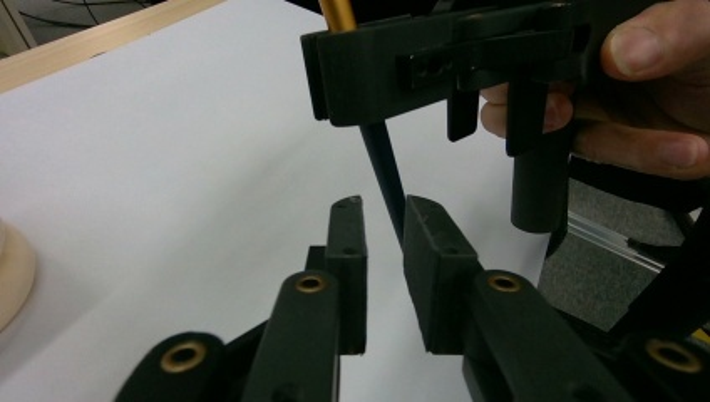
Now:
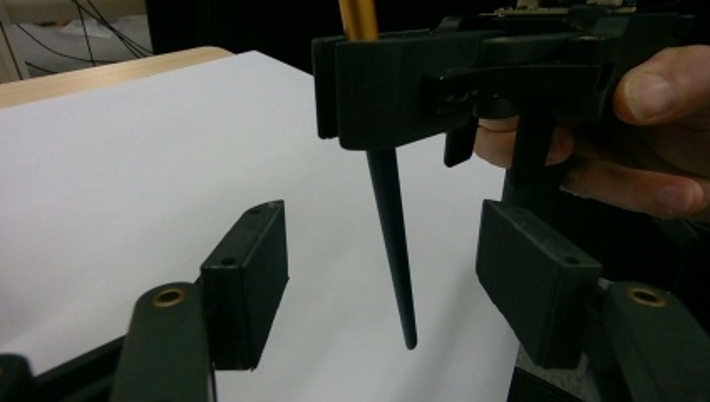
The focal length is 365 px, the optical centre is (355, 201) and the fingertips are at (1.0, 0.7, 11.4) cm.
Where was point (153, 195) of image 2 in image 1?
[177, 167]
